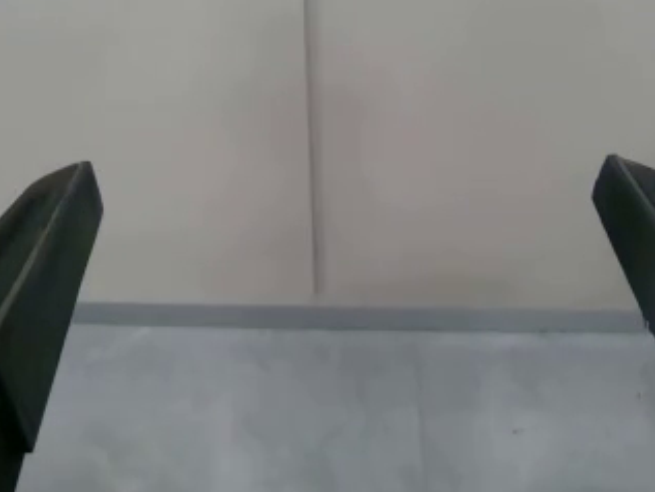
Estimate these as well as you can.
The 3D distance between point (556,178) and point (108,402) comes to 58.7 cm.
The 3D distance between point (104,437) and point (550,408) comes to 53.8 cm.
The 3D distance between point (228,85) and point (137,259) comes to 26.2 cm.
